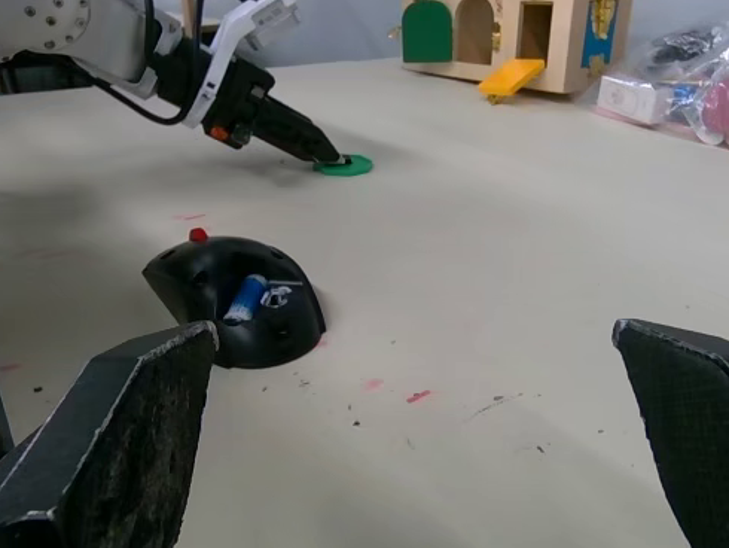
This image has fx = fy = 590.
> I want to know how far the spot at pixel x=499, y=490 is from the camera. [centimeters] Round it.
Maybe 18 cm.
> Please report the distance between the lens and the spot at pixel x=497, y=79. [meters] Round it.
Its depth is about 0.71 m.
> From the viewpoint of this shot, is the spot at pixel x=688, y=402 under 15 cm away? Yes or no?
yes
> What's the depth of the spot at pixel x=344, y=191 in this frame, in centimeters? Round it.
I'd say 44 cm.
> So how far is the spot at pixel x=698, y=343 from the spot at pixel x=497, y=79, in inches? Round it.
27 in or so.
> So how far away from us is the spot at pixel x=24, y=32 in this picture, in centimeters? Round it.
The depth is 34 cm.
